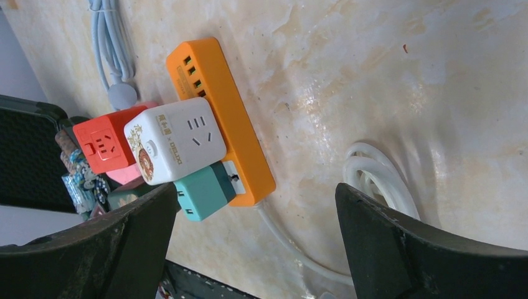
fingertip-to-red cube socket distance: 22.2 cm
